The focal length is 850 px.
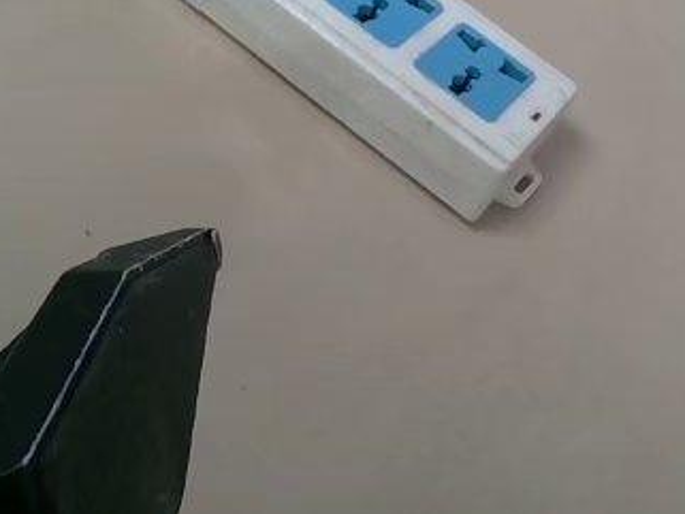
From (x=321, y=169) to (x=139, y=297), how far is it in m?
0.209

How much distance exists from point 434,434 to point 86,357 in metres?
0.194

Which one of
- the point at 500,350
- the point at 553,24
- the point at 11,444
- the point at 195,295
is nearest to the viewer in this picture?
the point at 11,444

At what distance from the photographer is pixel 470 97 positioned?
0.274 meters

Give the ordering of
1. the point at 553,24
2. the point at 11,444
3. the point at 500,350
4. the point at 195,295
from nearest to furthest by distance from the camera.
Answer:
the point at 11,444 → the point at 195,295 → the point at 500,350 → the point at 553,24

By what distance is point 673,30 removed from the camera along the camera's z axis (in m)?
0.362

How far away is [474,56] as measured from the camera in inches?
11.13

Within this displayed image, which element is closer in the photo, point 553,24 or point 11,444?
point 11,444

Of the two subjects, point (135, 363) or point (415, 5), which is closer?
point (135, 363)

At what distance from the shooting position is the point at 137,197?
0.266 metres

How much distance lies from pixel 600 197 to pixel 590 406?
82 millimetres

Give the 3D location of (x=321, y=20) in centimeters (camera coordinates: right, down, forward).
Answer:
(-0.7, -7.8, 27.4)

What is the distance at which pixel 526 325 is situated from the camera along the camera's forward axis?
275 millimetres

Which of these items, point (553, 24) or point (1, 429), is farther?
point (553, 24)

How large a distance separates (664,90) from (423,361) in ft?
0.561

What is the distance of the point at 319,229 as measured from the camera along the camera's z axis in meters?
0.274

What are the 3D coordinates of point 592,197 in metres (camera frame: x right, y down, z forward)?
(0.093, -0.022, 0.306)

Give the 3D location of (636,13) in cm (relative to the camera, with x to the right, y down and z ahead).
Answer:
(13.3, -10.9, 36.1)

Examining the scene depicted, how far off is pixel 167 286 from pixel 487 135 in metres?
0.196

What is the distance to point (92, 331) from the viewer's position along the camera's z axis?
72 millimetres

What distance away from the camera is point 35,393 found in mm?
67

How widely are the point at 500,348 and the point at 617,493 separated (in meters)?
0.055

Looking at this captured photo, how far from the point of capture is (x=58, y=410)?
65mm
